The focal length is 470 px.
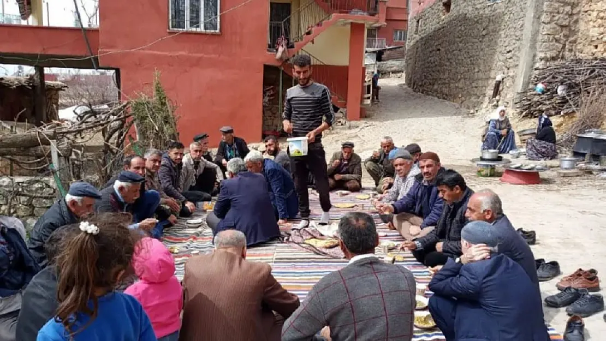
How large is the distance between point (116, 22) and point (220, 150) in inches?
322

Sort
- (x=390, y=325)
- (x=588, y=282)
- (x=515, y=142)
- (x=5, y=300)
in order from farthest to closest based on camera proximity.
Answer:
(x=515, y=142)
(x=588, y=282)
(x=5, y=300)
(x=390, y=325)

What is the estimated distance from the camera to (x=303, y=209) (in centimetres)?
605

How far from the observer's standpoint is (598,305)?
3873 millimetres

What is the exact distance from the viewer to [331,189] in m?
8.09

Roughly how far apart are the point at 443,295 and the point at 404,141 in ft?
39.7

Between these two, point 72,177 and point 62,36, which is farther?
point 62,36

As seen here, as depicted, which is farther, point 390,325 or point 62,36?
point 62,36

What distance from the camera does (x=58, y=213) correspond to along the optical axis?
355cm

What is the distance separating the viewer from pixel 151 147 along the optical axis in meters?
8.38

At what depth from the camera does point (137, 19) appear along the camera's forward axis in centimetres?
1423

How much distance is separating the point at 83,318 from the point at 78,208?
208 cm

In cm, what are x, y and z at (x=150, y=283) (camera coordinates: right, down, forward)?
(-86, 64, 268)

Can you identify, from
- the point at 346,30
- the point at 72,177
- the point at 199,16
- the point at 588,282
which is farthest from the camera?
the point at 346,30

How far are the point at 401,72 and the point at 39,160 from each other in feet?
97.3

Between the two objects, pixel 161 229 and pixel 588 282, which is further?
pixel 161 229

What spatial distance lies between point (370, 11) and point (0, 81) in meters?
14.0

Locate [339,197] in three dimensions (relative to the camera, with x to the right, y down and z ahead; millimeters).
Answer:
(592, 439, 7621)

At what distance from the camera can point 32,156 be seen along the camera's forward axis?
26.4ft

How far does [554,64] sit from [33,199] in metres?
14.1

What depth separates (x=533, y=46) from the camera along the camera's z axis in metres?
14.6

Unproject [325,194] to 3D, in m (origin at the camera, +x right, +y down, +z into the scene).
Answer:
(0.27, 0.30, 5.83)

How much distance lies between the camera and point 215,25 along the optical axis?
14797mm
